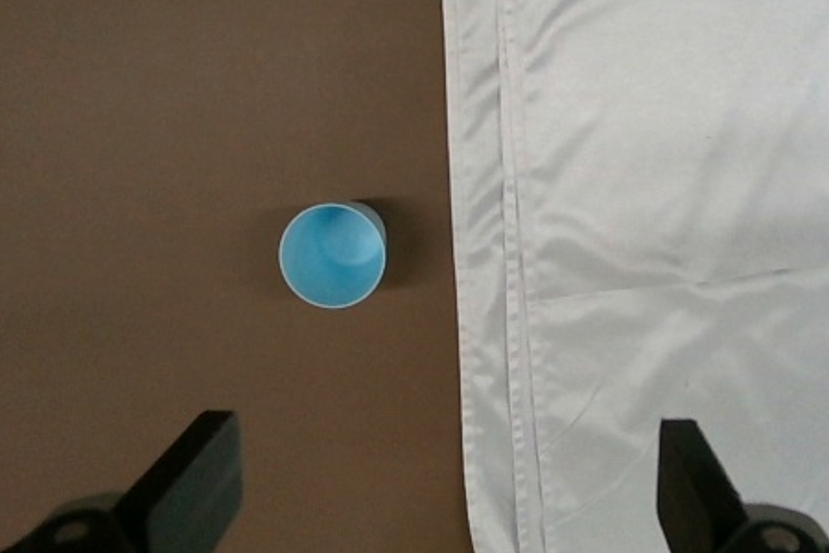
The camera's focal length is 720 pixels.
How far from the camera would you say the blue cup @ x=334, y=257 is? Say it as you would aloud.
fifty-nine centimetres
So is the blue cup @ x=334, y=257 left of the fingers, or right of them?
left
